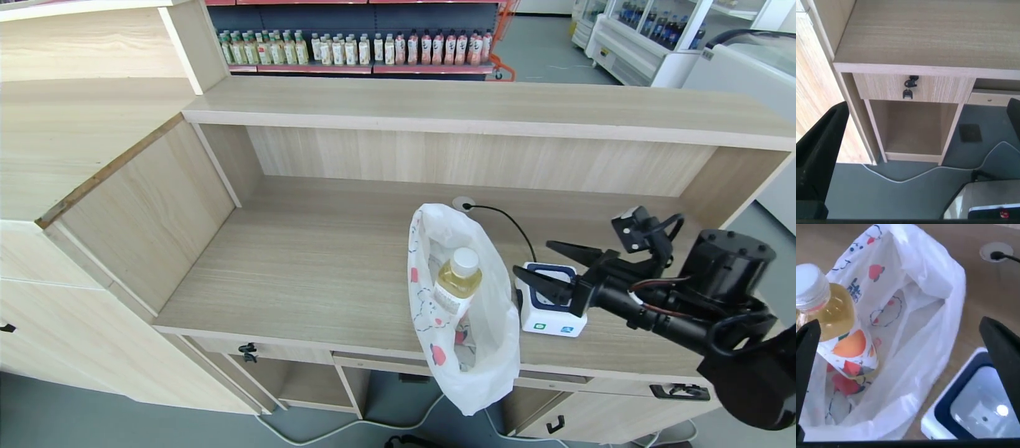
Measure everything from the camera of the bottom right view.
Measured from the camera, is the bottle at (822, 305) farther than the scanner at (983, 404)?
No
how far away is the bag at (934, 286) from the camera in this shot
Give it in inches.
~13.3 inches
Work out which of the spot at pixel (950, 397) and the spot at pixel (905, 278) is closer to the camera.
The spot at pixel (950, 397)
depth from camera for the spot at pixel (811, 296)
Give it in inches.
~6.2 inches
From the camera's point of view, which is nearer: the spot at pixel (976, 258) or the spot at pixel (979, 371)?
The spot at pixel (979, 371)
